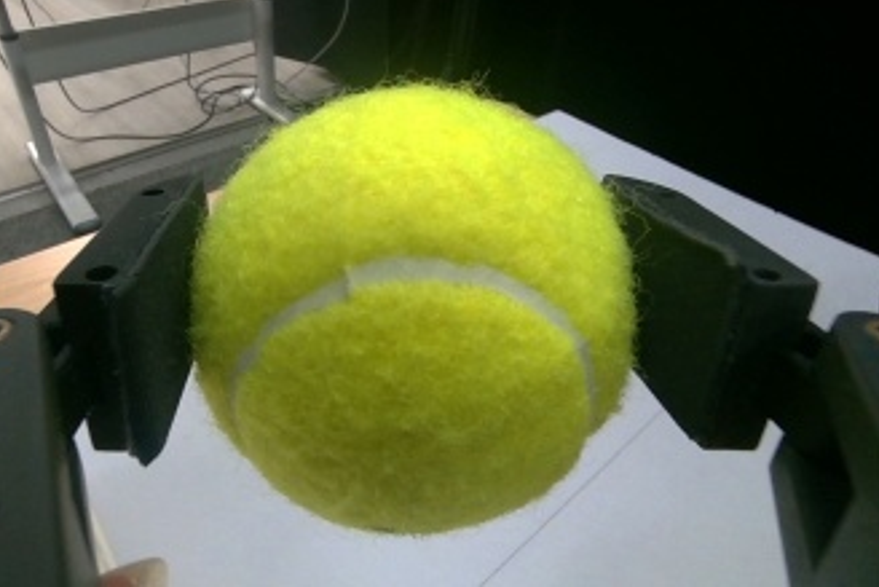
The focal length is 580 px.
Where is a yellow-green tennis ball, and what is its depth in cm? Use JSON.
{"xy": [414, 298], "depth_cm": 7.3}
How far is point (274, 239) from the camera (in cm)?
8.0
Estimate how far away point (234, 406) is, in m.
0.086
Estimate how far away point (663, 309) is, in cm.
9.4
